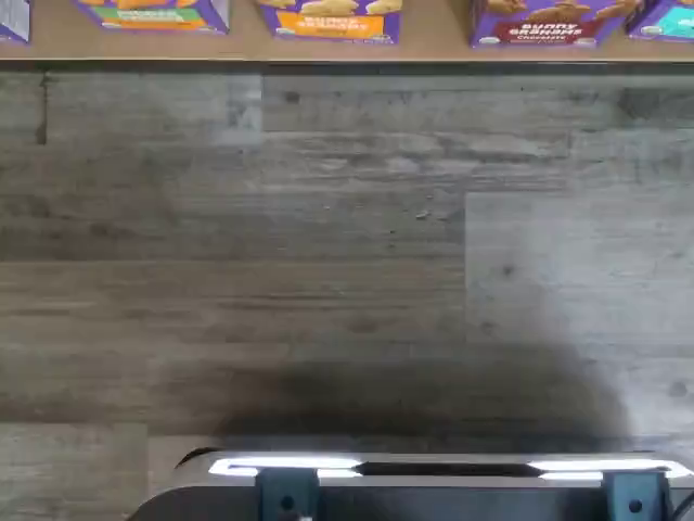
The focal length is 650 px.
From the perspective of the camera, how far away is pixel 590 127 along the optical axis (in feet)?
2.58

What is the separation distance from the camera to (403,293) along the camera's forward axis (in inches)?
31.25

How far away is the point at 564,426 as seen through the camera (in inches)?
31.15

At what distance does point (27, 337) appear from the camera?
0.81 metres

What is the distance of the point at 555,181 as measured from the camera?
78.8 centimetres

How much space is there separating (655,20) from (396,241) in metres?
0.36

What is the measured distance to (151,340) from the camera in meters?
0.80

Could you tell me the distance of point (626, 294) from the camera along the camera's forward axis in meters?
0.79

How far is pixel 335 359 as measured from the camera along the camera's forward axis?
2.614 ft

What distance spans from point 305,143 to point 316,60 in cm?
10.5

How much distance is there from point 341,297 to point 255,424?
0.19 metres

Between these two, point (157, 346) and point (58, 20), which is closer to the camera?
point (58, 20)

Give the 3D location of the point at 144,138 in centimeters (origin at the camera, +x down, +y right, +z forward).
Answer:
(-16.3, -25.8, 80.0)

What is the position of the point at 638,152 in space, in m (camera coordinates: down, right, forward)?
(-0.143, 0.336, 0.785)

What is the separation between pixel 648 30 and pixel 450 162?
0.815ft

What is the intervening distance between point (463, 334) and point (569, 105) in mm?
302

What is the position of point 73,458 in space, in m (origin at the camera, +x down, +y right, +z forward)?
(0.228, -0.347, 0.807)

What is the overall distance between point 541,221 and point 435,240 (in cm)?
12.9

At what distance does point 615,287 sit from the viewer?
0.79 metres
